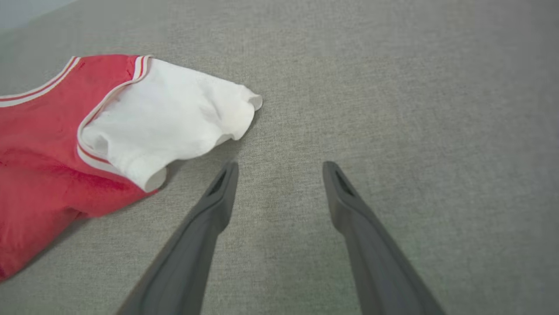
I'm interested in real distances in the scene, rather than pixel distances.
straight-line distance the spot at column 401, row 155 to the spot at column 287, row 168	3.0 inches.
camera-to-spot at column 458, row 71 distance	6.1 inches.
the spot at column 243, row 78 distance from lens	7.0 inches.
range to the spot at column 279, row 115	6.4 inches.
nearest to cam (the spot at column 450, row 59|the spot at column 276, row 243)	The spot at column 276, row 243.
